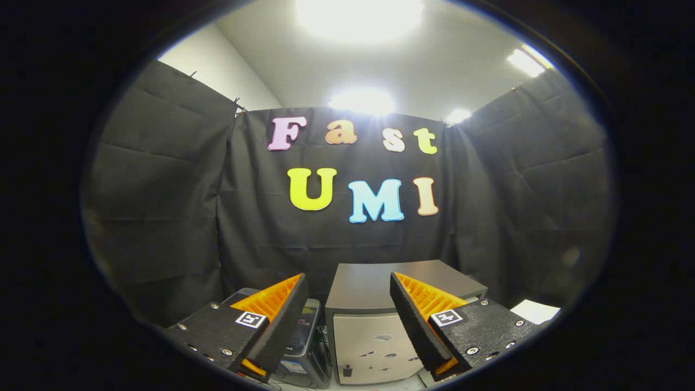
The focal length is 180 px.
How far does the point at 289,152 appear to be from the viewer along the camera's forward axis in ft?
3.777

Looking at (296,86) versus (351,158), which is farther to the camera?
(296,86)

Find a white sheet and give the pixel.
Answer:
(535, 311)

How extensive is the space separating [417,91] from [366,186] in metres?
2.754

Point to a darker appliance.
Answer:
(307,336)

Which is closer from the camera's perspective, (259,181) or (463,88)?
(259,181)

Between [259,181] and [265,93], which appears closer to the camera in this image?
[259,181]

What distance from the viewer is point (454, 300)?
3.32 inches

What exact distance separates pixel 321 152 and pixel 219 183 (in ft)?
2.462

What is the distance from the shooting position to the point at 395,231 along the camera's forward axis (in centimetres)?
110.2

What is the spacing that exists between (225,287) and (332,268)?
0.751 metres

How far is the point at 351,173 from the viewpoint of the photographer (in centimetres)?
117.3

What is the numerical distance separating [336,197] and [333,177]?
0.515 feet

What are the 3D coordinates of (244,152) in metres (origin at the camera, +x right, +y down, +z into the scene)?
(-0.770, -0.409, 1.047)

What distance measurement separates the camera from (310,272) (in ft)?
3.364

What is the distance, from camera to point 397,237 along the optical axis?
1.095 meters

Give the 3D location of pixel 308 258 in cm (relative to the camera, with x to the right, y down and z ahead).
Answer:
(-28.4, 40.5, 104.4)

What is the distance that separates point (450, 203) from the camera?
3.659 ft

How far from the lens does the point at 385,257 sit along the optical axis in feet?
3.524
